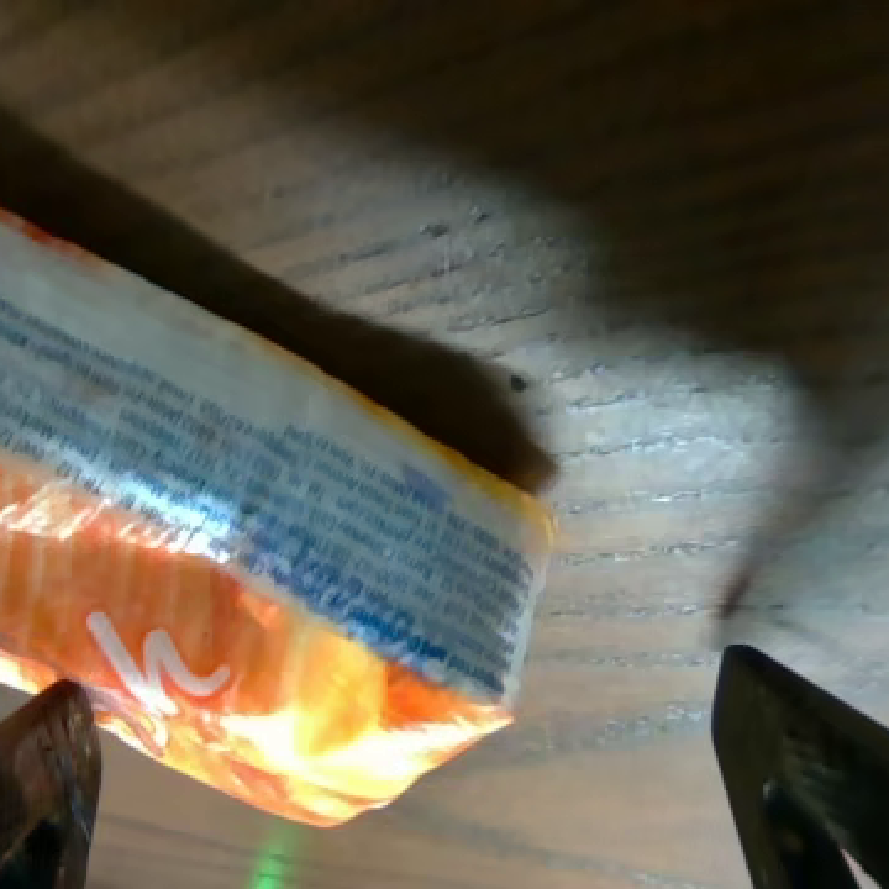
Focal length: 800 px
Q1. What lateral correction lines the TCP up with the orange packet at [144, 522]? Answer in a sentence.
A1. The left-right offset of the orange packet at [144, 522] with respect to the end effector is 21 millimeters left.

